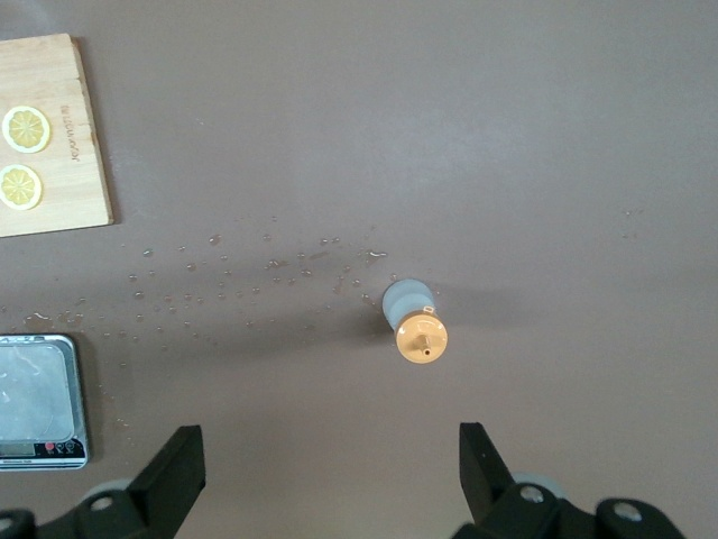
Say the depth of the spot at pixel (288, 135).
Roughly 57.2 centimeters
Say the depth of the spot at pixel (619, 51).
Roughly 54.9 centimeters
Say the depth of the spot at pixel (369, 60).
Roughly 55.4 centimeters
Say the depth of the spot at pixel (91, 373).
Roughly 62.8 centimeters
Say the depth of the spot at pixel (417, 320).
Roughly 44.8 centimeters
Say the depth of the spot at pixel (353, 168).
Roughly 57.8 centimeters
